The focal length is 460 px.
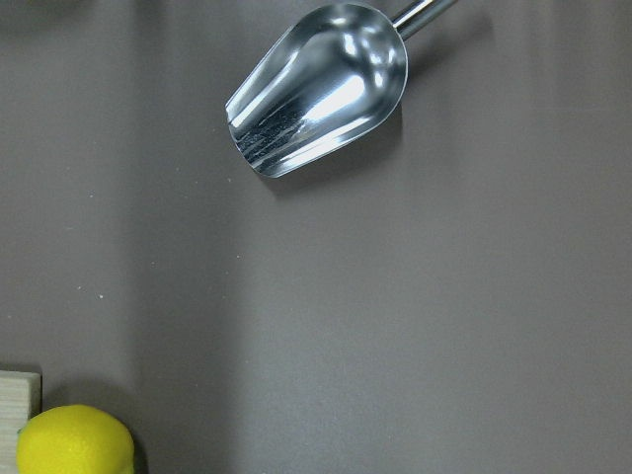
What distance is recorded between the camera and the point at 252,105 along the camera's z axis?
13.75 inches

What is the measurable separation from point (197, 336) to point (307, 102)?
0.208 meters

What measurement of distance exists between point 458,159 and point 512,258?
9.1cm

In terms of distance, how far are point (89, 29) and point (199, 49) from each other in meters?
0.094

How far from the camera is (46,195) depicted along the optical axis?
0.378 metres

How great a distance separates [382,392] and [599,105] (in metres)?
0.290

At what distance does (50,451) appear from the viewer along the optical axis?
322mm

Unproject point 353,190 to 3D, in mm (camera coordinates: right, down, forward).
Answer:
(29, -37, 371)

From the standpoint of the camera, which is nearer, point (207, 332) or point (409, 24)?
point (409, 24)

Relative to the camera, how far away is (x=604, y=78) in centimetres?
36.5

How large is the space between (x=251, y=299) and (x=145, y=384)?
113 millimetres

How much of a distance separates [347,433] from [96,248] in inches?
10.11

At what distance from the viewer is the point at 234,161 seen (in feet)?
1.226

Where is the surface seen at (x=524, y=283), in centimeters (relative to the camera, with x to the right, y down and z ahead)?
(16.8, 3.9, 36.9)

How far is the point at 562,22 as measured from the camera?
36.5 cm

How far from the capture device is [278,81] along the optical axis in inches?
13.53

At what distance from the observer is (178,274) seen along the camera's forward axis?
1.234ft

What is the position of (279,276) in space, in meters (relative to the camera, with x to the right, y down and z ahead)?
(-0.031, 0.034, 0.374)

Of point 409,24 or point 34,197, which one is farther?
point 34,197

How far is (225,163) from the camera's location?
14.72 inches

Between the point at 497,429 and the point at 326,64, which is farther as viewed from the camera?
the point at 497,429
